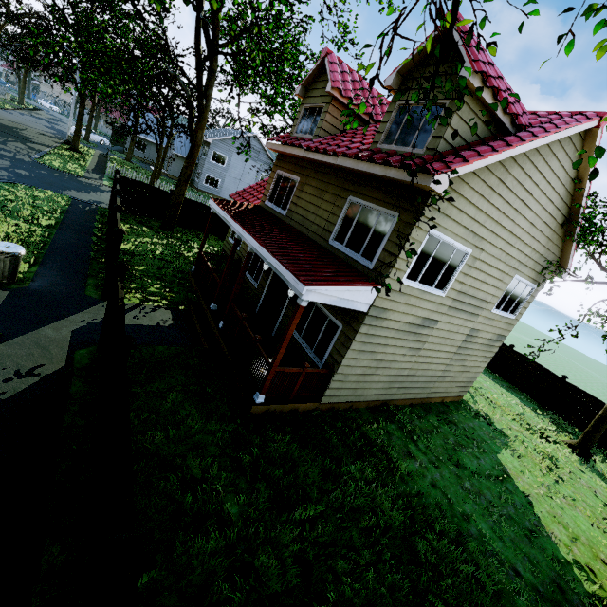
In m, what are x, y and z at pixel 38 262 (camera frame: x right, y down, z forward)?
(-8.34, -1.30, 9.55)

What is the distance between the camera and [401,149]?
716 cm

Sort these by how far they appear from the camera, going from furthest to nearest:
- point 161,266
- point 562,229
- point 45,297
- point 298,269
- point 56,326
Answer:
point 161,266 > point 562,229 > point 45,297 > point 56,326 > point 298,269

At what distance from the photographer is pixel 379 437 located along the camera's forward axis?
8.20 meters

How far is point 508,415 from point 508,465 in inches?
171

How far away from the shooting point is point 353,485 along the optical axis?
6.18 metres

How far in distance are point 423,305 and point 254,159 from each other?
130 ft

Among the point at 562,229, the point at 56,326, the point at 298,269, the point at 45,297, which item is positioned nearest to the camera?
the point at 298,269

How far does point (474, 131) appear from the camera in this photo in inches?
183

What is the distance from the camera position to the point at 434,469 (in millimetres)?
8055

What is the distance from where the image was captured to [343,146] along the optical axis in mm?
8797

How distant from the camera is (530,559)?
6.61 meters

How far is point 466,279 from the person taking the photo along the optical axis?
852cm

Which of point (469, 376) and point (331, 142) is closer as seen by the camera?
point (331, 142)

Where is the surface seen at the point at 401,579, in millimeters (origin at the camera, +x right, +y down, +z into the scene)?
(1603, 4500, 4957)

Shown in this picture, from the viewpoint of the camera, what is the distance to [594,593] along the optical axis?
21.3ft

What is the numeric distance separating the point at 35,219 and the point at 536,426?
23090 mm

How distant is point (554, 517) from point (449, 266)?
7438 mm

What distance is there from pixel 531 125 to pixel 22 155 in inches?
1144

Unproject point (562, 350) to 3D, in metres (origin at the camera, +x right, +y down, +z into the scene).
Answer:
(43.43, 7.86, 50.81)

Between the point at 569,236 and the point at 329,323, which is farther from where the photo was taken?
the point at 569,236

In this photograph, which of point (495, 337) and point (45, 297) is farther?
point (495, 337)

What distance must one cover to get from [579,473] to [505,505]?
241 inches
